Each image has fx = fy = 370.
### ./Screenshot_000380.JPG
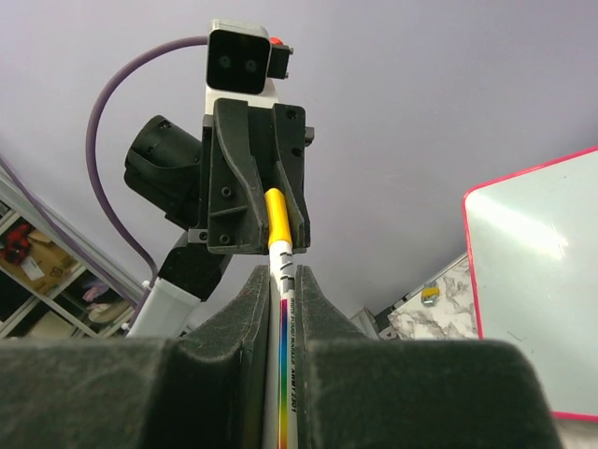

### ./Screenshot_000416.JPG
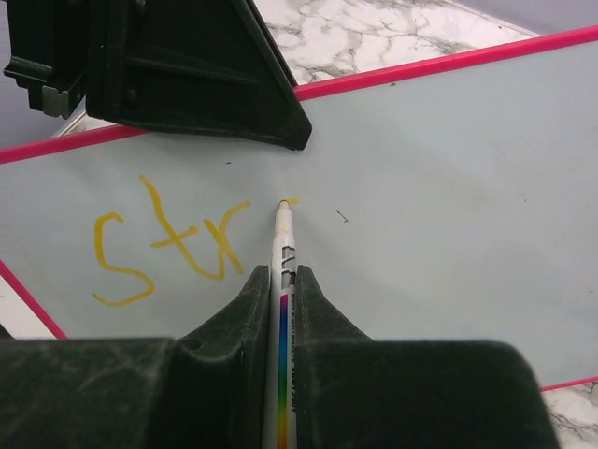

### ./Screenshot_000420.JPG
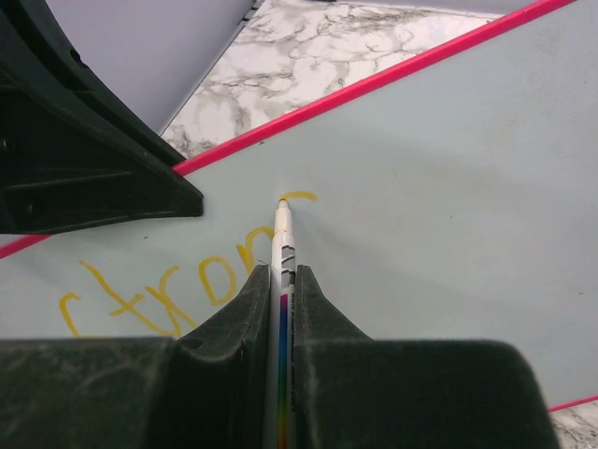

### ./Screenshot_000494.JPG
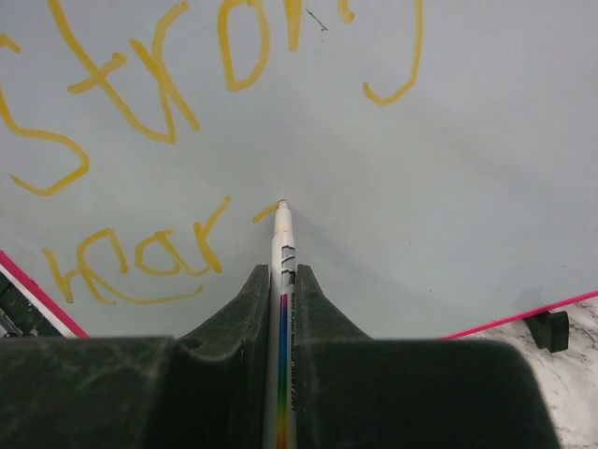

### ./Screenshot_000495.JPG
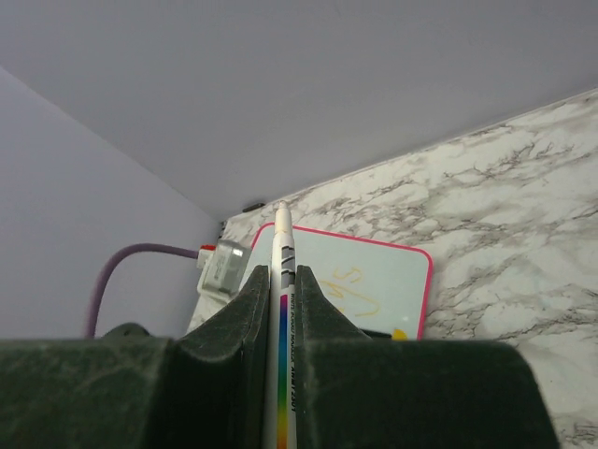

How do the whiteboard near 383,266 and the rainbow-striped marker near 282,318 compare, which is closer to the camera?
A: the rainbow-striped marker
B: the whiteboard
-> A: the rainbow-striped marker
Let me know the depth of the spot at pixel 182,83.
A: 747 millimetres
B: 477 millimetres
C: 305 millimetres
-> A: 747 millimetres
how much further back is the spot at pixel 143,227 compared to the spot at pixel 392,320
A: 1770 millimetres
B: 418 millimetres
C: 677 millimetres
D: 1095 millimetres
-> B: 418 millimetres
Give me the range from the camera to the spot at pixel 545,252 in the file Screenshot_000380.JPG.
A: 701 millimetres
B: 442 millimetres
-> B: 442 millimetres
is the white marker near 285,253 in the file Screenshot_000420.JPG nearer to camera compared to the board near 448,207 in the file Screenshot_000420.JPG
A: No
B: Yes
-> B: Yes
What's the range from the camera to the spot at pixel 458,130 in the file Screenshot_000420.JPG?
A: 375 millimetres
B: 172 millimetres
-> B: 172 millimetres
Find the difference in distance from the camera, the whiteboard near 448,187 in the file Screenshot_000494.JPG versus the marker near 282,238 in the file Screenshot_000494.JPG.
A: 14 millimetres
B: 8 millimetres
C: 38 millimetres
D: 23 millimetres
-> C: 38 millimetres
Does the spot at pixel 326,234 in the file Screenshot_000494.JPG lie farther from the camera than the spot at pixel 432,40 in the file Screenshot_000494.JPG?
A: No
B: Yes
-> B: Yes
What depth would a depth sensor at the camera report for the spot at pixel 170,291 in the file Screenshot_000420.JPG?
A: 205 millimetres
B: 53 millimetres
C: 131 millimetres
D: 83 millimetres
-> A: 205 millimetres
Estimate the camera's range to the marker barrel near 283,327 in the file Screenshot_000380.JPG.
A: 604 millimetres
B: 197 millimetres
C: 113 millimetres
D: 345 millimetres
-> C: 113 millimetres
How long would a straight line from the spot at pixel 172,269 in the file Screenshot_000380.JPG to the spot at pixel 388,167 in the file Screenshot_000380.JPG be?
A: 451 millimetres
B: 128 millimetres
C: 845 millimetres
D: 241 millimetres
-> A: 451 millimetres
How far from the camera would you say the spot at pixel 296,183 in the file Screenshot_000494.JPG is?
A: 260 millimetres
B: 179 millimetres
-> B: 179 millimetres
